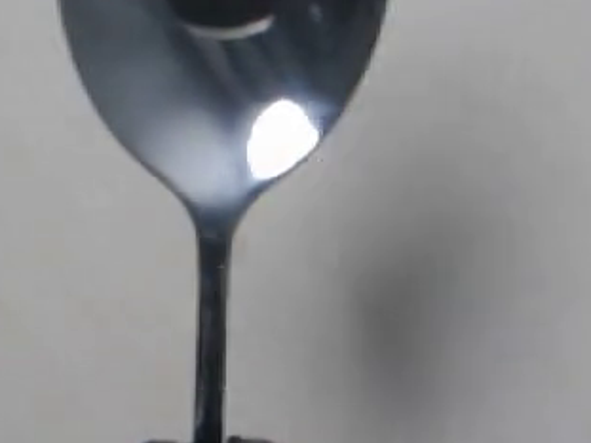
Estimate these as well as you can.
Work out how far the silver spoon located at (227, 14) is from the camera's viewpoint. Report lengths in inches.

3.9 in.

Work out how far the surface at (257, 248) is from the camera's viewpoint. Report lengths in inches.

7.0 in.

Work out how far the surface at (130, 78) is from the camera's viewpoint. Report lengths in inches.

3.9 in.

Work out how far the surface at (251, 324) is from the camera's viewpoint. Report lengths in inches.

7.0 in.

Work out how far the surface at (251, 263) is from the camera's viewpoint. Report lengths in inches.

7.0 in.

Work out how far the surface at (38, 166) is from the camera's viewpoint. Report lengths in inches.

7.4 in.

